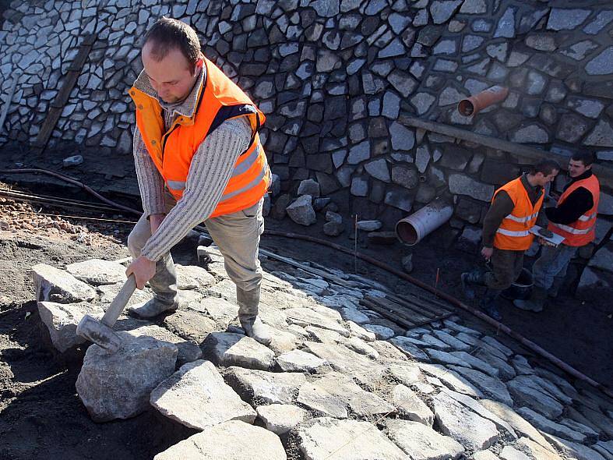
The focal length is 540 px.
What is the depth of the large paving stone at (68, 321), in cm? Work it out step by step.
Edge pixels: (38, 311), (103, 311)
Actual size: about 38.1 cm
Size in pixels = 103 - 38 = 65 px
Depth = focal length * actual size / size in pixels = 540 * 38.1 / 65 = 316.5 cm
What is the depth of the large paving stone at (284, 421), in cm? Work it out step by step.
Edge pixels: (257, 415), (307, 415)
Actual size: about 24.8 cm
Size in pixels = 307 - 257 = 50 px
Depth = focal length * actual size / size in pixels = 540 * 24.8 / 50 = 267.8 cm
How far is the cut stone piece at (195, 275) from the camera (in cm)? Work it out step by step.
Edge pixels: (177, 279), (215, 279)
Actual size: about 31.8 cm
Size in pixels = 215 - 177 = 38 px
Depth = focal length * actual size / size in pixels = 540 * 31.8 / 38 = 451.9 cm
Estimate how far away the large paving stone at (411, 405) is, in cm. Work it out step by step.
Edge pixels: (393, 387), (432, 427)
Actual size: about 32.9 cm
Size in pixels = sqrt((432 - 393)^2 + (427 - 387)^2) = 56 px
Depth = focal length * actual size / size in pixels = 540 * 32.9 / 56 = 317.2 cm
